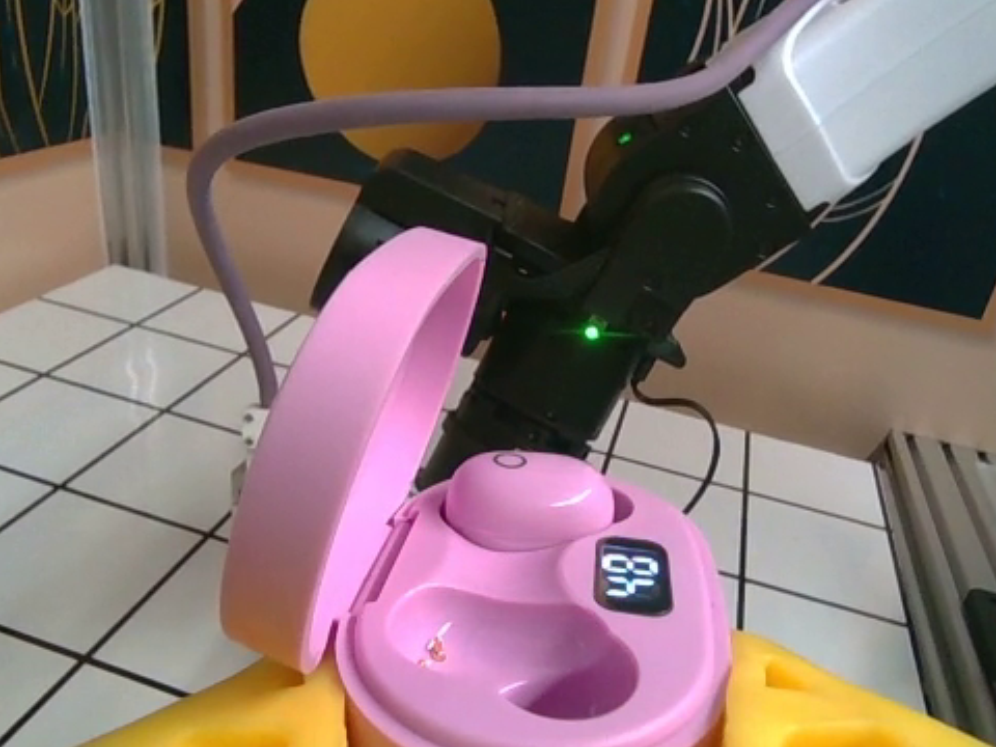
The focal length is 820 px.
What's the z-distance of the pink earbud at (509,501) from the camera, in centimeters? 9.6 centimeters
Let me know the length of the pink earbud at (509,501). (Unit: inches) 0.8 inches
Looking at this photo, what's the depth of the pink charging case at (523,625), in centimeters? 8.5 centimeters
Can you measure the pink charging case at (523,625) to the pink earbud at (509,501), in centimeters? 1.6 centimeters
